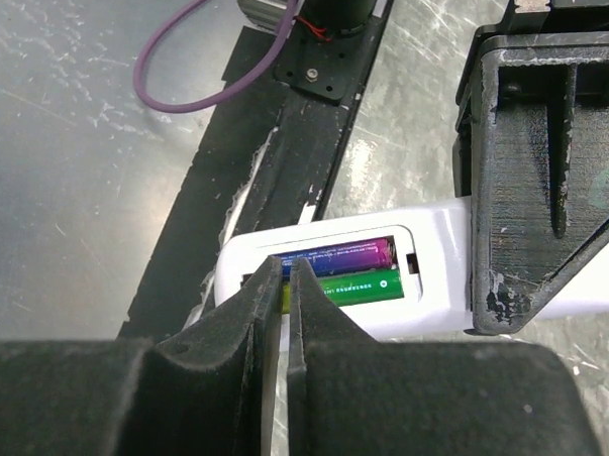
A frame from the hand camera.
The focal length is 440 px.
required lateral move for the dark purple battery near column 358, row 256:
Right
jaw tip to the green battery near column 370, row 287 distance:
0.029 m
